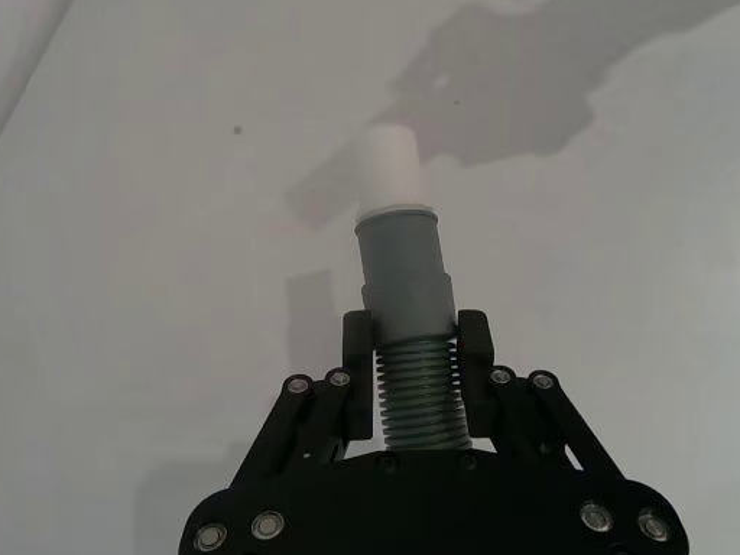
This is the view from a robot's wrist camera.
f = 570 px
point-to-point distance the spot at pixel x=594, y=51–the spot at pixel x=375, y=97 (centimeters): 11.7
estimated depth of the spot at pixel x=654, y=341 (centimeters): 25.4
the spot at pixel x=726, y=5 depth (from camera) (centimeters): 27.2
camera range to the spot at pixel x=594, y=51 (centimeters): 28.1
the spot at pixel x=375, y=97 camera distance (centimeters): 31.2
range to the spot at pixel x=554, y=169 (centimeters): 27.9
